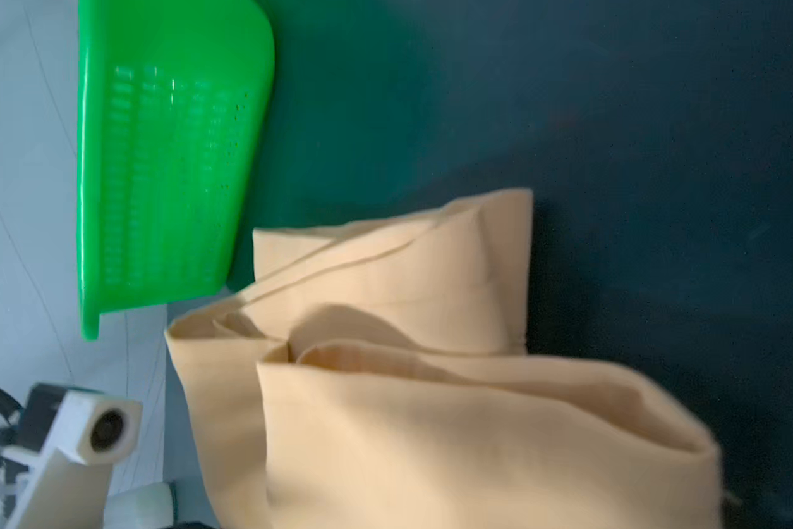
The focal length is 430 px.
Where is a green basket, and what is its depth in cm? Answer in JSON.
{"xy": [174, 29], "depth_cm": 21.2}
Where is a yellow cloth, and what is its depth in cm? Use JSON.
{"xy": [440, 467], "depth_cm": 12.0}
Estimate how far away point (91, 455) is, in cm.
20.6
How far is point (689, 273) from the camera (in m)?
0.089
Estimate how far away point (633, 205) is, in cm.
9.8
